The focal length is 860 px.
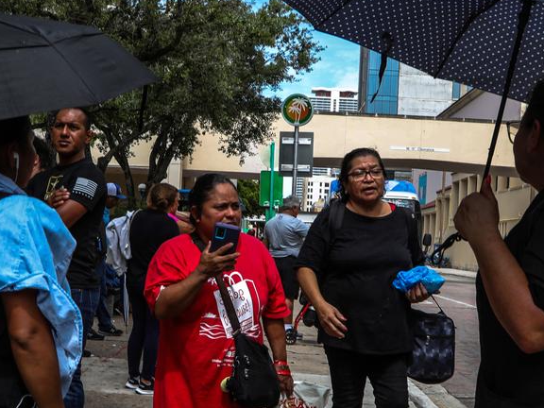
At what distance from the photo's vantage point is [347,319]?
445 centimetres

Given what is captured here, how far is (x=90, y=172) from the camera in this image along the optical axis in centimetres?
457

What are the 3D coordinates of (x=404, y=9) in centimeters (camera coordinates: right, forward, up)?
(56, 370, 82)

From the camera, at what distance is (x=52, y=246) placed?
7.62ft

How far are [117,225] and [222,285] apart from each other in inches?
281

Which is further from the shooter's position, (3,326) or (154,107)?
(154,107)

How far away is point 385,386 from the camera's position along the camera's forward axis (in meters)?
4.47

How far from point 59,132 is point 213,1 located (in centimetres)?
1081

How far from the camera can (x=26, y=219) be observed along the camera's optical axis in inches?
86.2

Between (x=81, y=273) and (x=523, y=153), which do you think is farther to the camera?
(x=81, y=273)

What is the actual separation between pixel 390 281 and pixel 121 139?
2147 centimetres

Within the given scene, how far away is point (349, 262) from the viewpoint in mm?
4529

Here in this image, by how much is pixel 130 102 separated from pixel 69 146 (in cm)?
1676

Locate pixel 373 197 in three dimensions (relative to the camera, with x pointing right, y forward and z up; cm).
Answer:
(54, 461, 3)

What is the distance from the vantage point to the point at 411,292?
441cm

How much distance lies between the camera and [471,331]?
1456 centimetres

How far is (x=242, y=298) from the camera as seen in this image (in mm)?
3699

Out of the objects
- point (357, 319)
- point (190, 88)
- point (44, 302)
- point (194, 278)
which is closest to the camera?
point (44, 302)

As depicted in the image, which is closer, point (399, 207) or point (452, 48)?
point (452, 48)

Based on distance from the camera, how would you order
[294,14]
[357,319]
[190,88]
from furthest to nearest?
[294,14] > [190,88] > [357,319]

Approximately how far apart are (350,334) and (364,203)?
0.71m

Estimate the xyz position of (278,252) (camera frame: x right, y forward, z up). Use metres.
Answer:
(0.08, 11.15, -0.63)

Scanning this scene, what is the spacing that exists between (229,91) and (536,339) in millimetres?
17110
